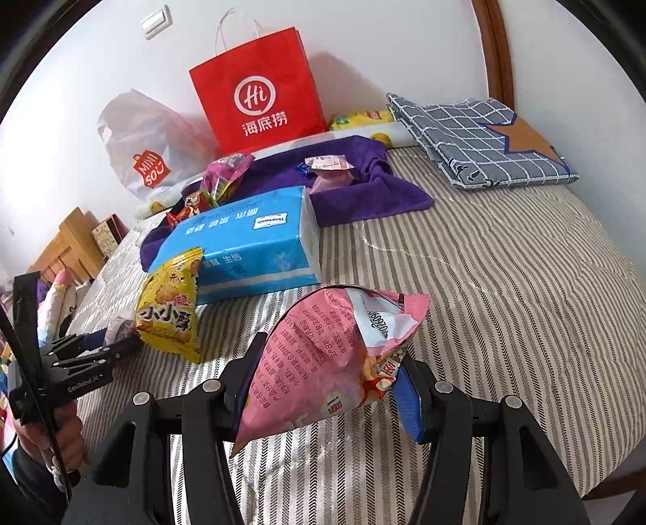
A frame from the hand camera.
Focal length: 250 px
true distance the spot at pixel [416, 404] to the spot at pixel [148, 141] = 60 centimetres.
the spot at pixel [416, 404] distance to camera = 7 centimetres.
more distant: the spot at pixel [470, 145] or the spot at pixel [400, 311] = The spot at pixel [470, 145].
